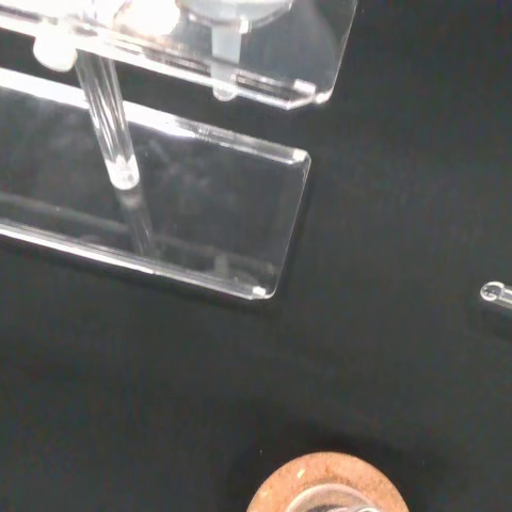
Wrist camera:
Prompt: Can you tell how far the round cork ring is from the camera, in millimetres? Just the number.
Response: 299

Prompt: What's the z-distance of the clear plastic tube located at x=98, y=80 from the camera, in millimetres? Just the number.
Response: 284

